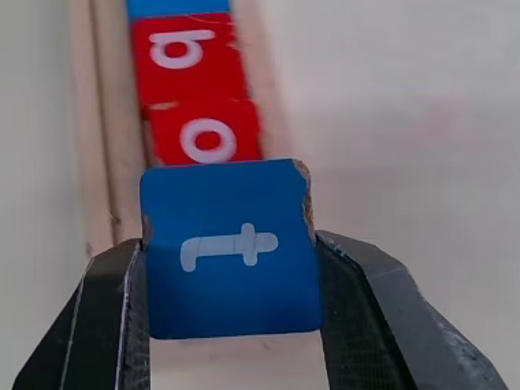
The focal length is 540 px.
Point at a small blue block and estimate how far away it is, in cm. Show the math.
Location: (231, 247)
Edges: (224, 164), (235, 334)
Size in pixels = sqrt((235 - 224)^2 + (334 - 164)^2) = 170 px
Physical size: about 3.2 cm
Depth = focal length * physical size / size in pixels = 540 * 3.2 / 170 = 10.2 cm
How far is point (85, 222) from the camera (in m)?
0.15
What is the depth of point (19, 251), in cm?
14.4
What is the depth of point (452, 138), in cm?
16.5
